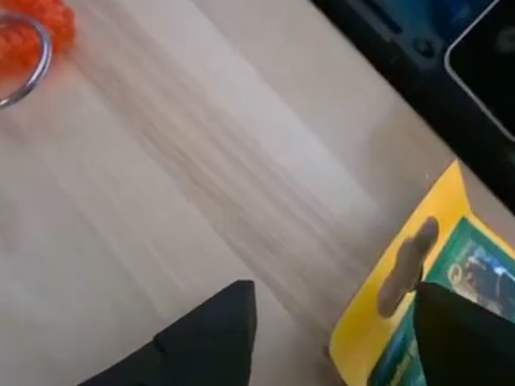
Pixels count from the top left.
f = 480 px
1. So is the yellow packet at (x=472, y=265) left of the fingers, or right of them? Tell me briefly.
From what I can see, right.
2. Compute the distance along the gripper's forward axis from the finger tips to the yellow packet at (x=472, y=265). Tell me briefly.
2.0 centimeters or so.
